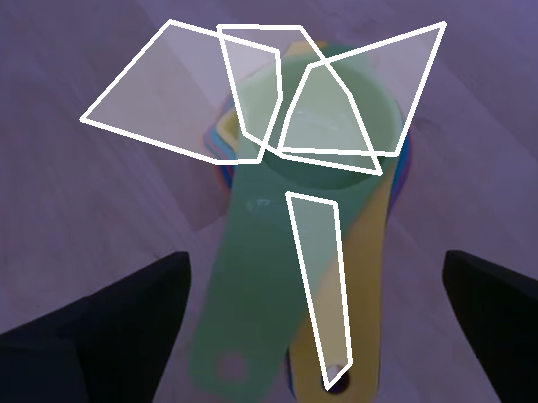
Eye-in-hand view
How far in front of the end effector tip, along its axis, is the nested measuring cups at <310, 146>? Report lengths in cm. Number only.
5

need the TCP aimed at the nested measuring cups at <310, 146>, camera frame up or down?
up

